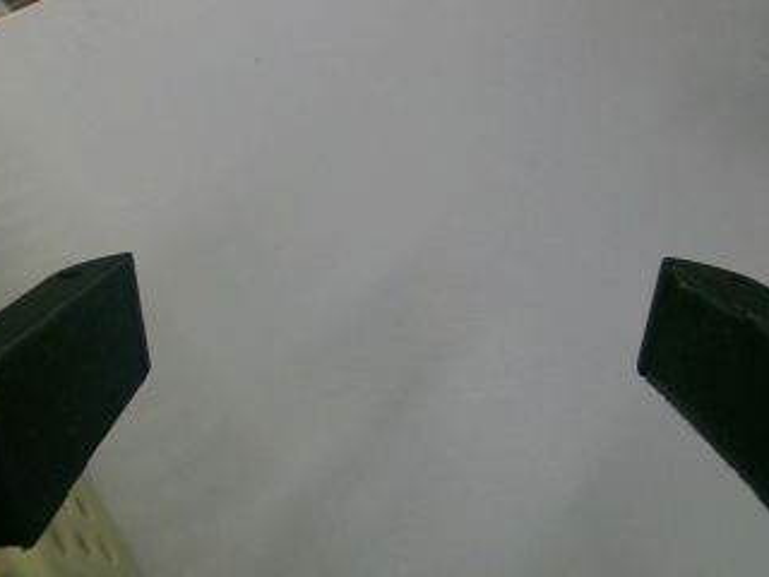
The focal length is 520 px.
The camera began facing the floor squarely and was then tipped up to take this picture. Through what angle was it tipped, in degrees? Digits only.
29
